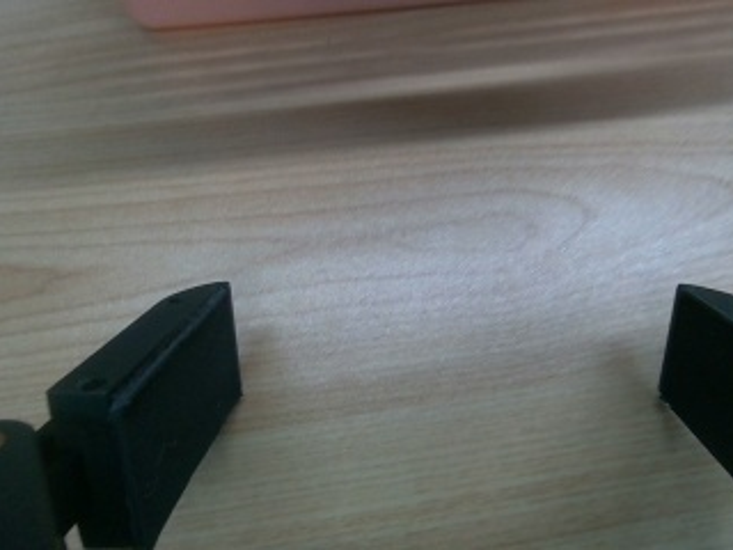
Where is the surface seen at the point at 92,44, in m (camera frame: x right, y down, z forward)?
(-0.073, -0.062, 0.139)

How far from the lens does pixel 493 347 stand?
0.103 metres

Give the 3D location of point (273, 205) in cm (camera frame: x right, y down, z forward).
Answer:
(-2.1, -1.6, 11.9)

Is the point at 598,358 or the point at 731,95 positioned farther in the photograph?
the point at 731,95

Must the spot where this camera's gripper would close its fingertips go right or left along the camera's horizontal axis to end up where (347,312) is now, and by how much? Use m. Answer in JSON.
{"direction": "left", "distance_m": 0.023}

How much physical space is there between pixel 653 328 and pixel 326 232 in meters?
0.075

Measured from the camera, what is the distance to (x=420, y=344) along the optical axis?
105 millimetres

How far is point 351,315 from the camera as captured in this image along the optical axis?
0.108m

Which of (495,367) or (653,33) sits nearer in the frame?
(495,367)

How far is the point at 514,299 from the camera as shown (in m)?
0.106

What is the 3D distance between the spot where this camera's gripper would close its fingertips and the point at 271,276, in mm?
41

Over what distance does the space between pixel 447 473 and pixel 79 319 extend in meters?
0.085

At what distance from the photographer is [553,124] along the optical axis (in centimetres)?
12.1

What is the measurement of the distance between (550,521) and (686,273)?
2.40 inches

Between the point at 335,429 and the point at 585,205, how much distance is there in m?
0.075

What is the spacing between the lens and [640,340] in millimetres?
101

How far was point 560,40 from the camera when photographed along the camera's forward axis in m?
0.130

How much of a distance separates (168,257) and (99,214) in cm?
2.1

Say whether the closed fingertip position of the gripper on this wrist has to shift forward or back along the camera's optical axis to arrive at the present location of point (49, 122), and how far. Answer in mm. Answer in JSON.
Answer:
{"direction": "forward", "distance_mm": 19}

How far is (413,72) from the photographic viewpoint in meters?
0.129

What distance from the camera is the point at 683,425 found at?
9.4 centimetres

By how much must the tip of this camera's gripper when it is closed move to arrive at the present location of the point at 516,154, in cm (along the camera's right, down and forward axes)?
(1.7, -3.7, 0.6)

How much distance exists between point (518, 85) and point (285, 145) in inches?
2.43

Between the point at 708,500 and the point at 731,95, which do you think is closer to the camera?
the point at 708,500

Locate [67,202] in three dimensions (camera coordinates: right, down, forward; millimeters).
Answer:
(-70, -17, 123)
